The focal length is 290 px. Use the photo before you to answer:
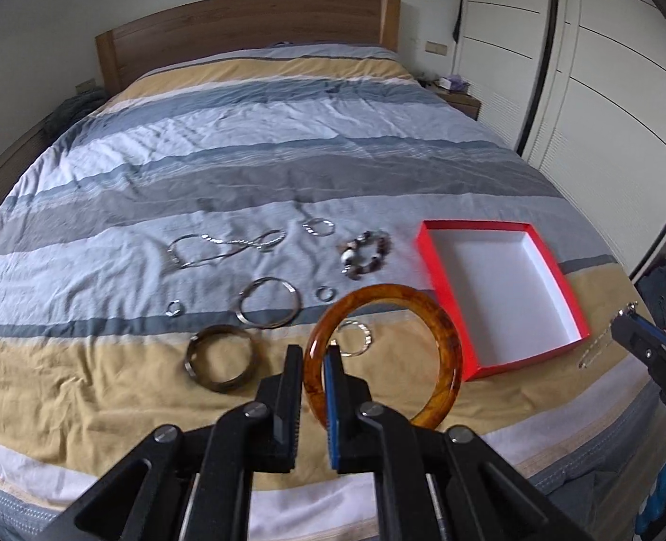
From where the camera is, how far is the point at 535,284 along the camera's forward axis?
35.9cm

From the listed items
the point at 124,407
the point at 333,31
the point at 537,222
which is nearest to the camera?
the point at 124,407

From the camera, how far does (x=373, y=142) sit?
0.607m

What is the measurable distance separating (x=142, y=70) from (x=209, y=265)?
1.747m

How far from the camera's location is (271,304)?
32.1cm

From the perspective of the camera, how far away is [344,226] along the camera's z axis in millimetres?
406

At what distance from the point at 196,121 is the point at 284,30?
1.090 metres

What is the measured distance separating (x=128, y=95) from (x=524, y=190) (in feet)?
5.299

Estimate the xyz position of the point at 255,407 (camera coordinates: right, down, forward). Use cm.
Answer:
(-2.1, 3.8, 7.3)

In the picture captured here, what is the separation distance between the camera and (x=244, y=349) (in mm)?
278

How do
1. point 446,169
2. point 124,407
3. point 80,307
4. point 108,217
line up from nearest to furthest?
point 124,407, point 80,307, point 108,217, point 446,169

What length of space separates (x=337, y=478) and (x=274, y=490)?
0.055 m

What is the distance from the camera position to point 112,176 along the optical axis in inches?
19.83

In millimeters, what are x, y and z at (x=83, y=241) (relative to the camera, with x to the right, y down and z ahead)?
(-428, -53, 362)

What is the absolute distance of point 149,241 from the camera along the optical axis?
363mm

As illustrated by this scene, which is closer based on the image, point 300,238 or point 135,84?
point 300,238

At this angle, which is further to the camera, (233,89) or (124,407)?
(233,89)

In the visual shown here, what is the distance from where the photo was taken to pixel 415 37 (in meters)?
1.428

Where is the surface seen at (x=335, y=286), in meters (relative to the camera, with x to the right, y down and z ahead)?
(0.003, 0.019, 0.342)

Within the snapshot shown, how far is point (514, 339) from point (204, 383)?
352 mm

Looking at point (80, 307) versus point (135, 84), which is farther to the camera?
point (135, 84)

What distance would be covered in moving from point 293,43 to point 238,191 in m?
1.403

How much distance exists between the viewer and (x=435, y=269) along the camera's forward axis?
331 millimetres
